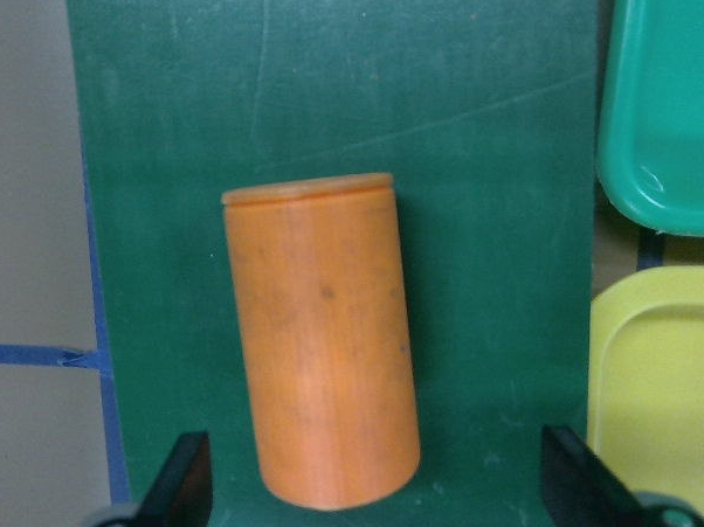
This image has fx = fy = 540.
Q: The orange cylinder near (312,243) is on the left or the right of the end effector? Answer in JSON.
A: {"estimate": "left"}
